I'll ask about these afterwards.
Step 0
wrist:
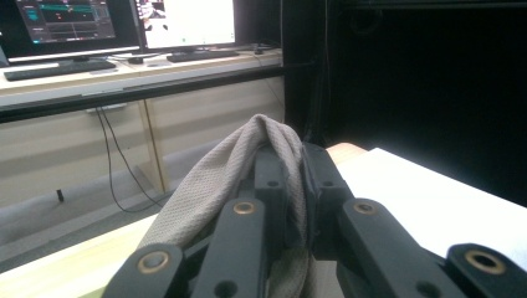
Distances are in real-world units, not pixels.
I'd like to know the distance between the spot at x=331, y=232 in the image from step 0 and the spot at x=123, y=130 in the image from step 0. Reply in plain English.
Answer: The real-world distance between the spot at x=331, y=232 in the image from step 0 and the spot at x=123, y=130 in the image from step 0 is approximately 1.45 m.
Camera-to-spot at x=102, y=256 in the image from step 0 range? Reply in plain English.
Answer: The spot at x=102, y=256 in the image from step 0 appears at a camera distance of 0.42 m.
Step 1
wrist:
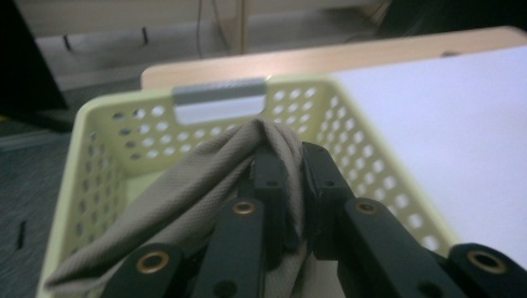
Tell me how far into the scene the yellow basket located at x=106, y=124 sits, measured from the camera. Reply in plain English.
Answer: The distance from the camera to the yellow basket located at x=106, y=124 is 0.21 m.
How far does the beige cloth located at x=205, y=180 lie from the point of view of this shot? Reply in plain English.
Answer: In camera coordinates, the beige cloth located at x=205, y=180 has a depth of 0.10 m.
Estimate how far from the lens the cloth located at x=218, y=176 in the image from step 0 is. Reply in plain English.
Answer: The estimated depth of the cloth located at x=218, y=176 in the image from step 0 from the camera is 0.11 m.
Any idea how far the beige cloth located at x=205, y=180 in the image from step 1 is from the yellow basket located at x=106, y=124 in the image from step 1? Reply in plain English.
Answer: The beige cloth located at x=205, y=180 in the image from step 1 and the yellow basket located at x=106, y=124 in the image from step 1 sit about 0.15 m from each other.
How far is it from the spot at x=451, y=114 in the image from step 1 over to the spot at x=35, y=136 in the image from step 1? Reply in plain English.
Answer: The vector from the spot at x=451, y=114 in the image from step 1 to the spot at x=35, y=136 in the image from step 1 has a length of 1.34 m.
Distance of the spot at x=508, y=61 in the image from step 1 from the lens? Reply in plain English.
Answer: The spot at x=508, y=61 in the image from step 1 sits 0.47 m from the camera.
